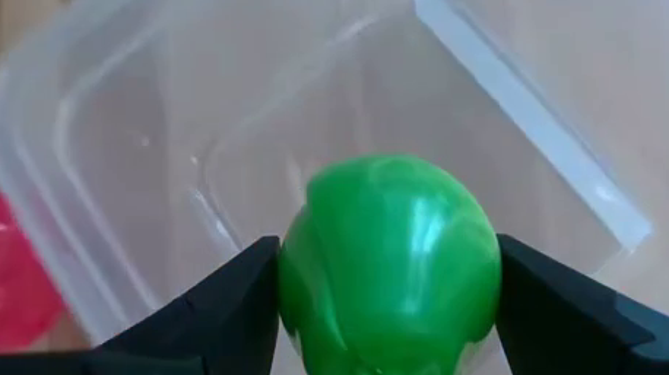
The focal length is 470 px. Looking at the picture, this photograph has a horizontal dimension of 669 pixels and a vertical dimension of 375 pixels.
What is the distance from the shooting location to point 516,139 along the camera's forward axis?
0.559 feet

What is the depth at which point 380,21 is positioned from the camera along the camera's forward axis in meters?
0.18

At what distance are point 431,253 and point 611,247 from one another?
115mm

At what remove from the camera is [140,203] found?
17.6 cm

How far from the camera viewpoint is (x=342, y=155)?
0.569 feet

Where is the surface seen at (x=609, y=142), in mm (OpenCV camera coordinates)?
(100, -16, 168)

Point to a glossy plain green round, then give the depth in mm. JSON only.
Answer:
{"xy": [390, 286], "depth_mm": 78}

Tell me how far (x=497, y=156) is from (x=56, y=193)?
0.17 meters

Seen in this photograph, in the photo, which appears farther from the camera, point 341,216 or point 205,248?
point 205,248

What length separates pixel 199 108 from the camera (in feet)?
0.59

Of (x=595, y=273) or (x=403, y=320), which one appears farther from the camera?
(x=595, y=273)

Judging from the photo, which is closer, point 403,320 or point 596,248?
point 403,320

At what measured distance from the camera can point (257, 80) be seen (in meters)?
0.18

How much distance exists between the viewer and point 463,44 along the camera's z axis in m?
0.18

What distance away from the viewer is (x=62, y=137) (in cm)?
18.2

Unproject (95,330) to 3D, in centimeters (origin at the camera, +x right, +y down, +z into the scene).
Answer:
(-8.5, 5.1, 17.1)

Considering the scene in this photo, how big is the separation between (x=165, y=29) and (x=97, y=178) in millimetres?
63

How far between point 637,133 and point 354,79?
105 mm
